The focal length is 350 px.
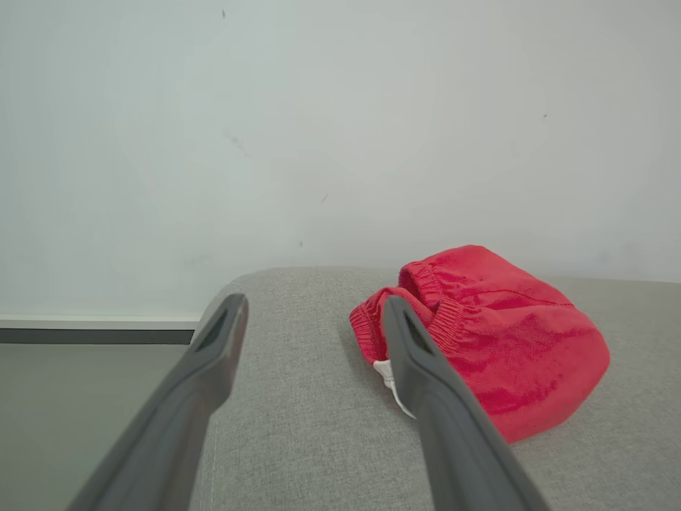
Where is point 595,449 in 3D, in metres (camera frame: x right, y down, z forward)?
(0.171, 0.130, 0.224)

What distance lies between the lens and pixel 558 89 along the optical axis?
624 millimetres

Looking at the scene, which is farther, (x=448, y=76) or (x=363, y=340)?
(x=448, y=76)

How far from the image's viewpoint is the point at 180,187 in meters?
0.562

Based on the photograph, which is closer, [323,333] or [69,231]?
[323,333]

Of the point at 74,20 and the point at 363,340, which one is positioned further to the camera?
the point at 74,20

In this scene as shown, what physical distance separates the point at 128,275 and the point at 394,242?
1.681 feet

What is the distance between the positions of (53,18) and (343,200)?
0.476 m

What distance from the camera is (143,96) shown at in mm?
491

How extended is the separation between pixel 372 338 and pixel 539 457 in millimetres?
131

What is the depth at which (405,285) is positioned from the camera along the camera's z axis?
0.290 metres

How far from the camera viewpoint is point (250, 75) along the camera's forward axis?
512mm

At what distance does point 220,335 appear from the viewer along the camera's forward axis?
8.7 cm

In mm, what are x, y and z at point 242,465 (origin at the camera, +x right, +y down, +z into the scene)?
(-63, 134, 205)

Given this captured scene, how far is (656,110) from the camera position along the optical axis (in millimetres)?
685

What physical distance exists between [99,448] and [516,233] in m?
0.869

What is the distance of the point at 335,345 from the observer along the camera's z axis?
0.950ft

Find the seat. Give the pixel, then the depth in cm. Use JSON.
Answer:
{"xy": [306, 426], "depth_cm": 22.4}
